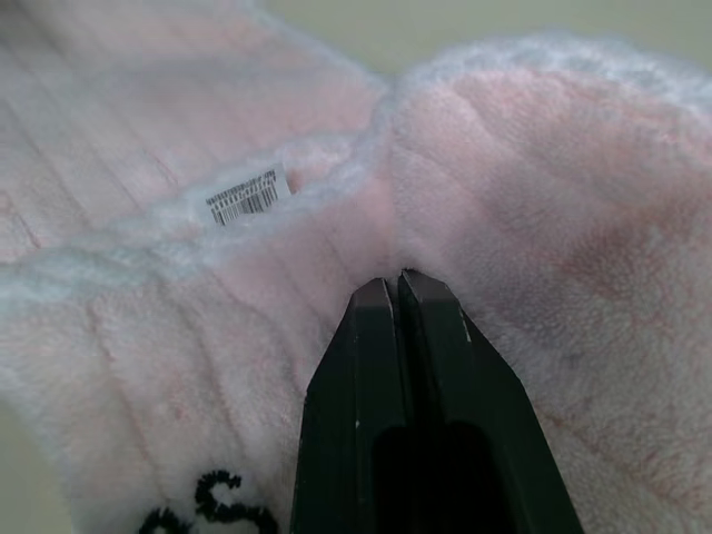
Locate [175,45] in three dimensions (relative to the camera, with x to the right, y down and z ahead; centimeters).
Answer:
(-6.4, -8.1, 16.0)

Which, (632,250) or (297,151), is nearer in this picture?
(632,250)

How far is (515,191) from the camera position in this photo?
9.1 cm

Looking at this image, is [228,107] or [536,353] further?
[228,107]

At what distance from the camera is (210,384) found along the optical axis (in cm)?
8.3

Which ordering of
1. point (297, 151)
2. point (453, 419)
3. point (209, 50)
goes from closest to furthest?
1. point (453, 419)
2. point (297, 151)
3. point (209, 50)

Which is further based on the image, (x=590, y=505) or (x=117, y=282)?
(x=117, y=282)

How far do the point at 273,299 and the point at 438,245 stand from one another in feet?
0.124

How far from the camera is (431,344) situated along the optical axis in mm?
68

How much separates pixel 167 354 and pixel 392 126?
0.071m

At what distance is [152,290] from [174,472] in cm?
3.6

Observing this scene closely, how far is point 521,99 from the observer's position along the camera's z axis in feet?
0.294

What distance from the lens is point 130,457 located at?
7.7 cm

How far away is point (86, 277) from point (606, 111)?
0.356 ft

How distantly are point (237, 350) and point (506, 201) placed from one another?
0.207ft

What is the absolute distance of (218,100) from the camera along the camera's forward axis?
13.0cm

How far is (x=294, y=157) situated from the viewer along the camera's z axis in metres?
0.111

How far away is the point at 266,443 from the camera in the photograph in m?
0.077

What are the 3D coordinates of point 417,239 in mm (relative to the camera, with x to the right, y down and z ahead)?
(15, -6, 97)

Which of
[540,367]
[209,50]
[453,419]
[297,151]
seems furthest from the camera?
[209,50]

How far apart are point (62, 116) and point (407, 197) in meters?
0.110

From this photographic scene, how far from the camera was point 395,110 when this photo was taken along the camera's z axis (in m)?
0.104

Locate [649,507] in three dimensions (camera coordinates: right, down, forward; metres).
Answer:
(0.045, 0.037, 0.066)
